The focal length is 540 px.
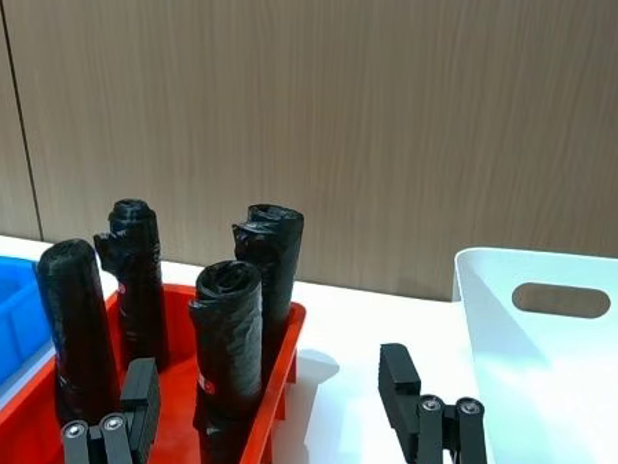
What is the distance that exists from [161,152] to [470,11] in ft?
1.210

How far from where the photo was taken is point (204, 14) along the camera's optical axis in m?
0.559

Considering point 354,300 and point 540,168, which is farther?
point 354,300

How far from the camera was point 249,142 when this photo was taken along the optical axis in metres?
0.608

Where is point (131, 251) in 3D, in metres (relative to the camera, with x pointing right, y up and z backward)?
(-0.146, -0.016, -0.436)

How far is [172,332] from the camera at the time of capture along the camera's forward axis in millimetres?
514

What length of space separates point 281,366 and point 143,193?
0.351m

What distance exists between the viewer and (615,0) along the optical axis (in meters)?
0.479

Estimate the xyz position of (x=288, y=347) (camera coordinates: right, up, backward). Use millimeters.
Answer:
(-17, -90, -430)

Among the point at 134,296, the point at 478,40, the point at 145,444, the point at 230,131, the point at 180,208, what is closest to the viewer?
the point at 145,444

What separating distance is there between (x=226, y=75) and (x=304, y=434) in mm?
371

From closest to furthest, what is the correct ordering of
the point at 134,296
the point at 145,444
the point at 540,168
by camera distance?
the point at 145,444 < the point at 134,296 < the point at 540,168

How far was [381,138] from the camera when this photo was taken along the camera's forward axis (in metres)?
0.574

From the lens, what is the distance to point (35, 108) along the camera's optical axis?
2.135 feet

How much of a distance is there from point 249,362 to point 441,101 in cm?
33.5

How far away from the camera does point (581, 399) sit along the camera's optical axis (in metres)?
0.495

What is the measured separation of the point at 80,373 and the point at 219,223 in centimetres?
31.1

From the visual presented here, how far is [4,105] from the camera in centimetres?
65.7

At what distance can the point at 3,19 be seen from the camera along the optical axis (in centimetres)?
60.9

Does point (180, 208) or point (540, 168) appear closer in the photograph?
point (540, 168)

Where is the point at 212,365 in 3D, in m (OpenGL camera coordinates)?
(-0.061, -0.083, -0.341)

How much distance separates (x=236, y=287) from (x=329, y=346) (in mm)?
240

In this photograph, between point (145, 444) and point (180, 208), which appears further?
point (180, 208)
